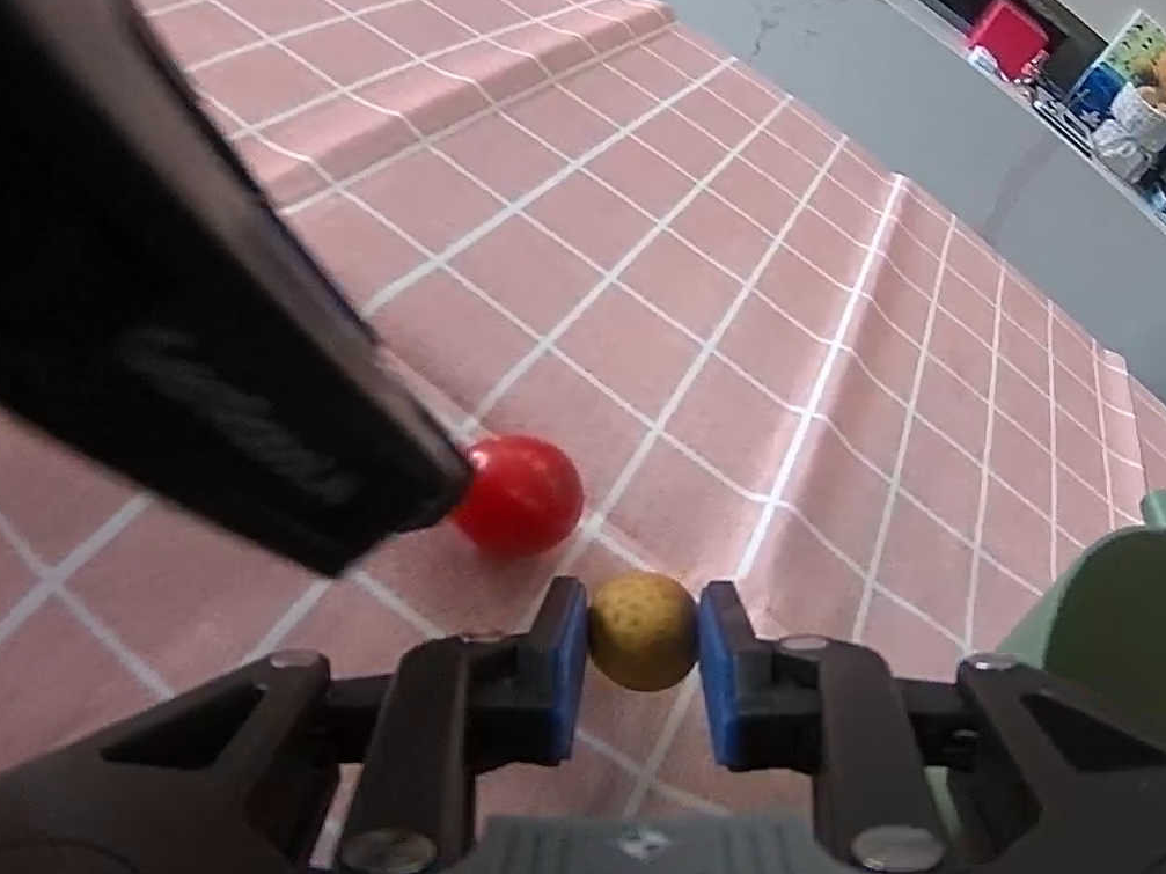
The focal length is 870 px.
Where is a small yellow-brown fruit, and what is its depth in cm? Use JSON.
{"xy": [643, 632], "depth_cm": 13.8}
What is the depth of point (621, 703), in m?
0.178
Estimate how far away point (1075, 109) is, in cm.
155.5
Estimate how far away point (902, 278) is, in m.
0.384
